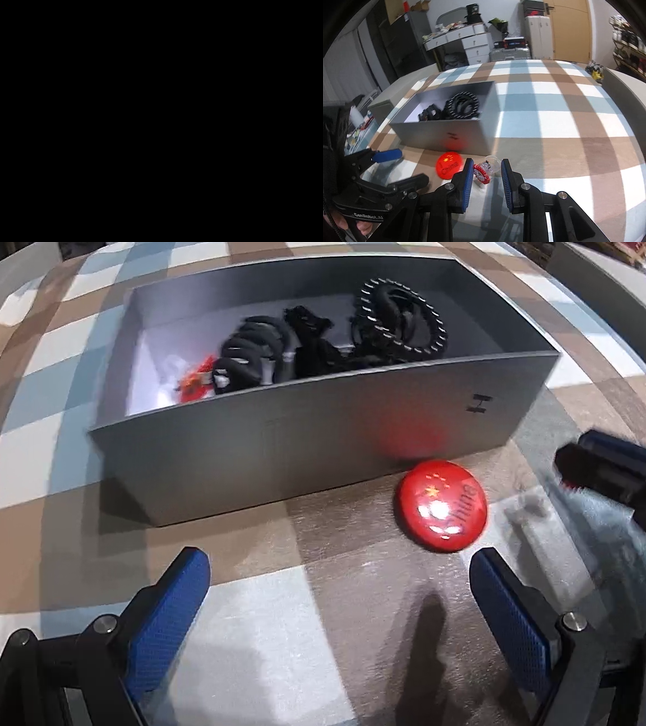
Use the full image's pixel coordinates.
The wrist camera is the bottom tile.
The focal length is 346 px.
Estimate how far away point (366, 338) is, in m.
0.152
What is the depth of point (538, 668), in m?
0.060
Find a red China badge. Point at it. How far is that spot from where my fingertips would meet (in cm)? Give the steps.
Where the fingertips would meet: pixel (339, 549), depth ≈ 13.1 cm
Red China badge: pixel (442, 506), depth ≈ 14.2 cm
Forward = object depth − fingertip depth = 14.2 − 13.1 = 1.1 cm
Right of the fingertips ≈ 4.5 cm
Down from the fingertips ≈ -1.5 cm
Straight-line distance = √(forward² + right² + down²) = √(1.1² + 4.5² + (-1.5)²) = 4.9 cm
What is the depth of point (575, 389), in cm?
21.4
